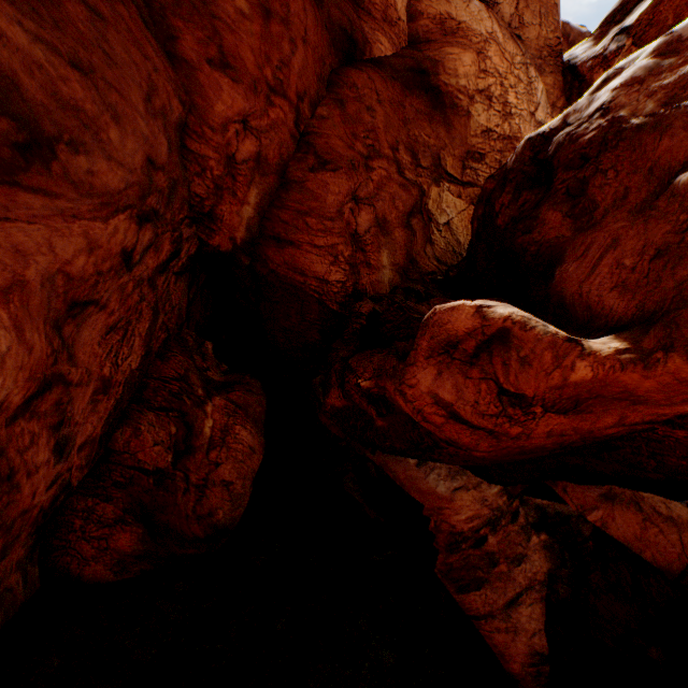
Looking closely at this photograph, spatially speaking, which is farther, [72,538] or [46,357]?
[72,538]

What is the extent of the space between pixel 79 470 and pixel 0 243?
6.80 metres

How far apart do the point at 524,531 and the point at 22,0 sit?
19935mm

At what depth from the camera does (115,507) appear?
11.0 metres

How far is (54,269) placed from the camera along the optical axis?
7992 mm

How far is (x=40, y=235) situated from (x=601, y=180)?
1205cm

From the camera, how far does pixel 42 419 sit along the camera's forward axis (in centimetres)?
870

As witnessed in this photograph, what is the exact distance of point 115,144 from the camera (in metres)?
8.68

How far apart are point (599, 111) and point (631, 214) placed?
286 cm

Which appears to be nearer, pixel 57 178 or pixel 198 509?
pixel 57 178

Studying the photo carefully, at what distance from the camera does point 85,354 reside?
9.48 metres

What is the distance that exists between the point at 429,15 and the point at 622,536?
20.0 metres

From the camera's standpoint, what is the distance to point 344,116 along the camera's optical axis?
42.6ft

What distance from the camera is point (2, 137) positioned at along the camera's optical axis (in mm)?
7039

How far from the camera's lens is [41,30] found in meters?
7.51

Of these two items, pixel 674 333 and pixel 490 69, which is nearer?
pixel 674 333

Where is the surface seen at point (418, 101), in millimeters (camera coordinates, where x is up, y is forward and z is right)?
(9700, 13766, 2990)

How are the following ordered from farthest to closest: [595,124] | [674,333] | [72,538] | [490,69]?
[490,69]
[72,538]
[595,124]
[674,333]

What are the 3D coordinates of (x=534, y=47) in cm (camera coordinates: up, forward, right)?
(1660, 1928, 1070)

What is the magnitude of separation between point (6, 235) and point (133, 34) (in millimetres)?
7077

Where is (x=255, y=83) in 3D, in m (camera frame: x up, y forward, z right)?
(8.87, 11.70, -3.02)

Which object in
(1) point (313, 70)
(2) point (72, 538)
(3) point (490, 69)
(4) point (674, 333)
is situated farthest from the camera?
(3) point (490, 69)

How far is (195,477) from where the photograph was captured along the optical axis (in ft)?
39.5
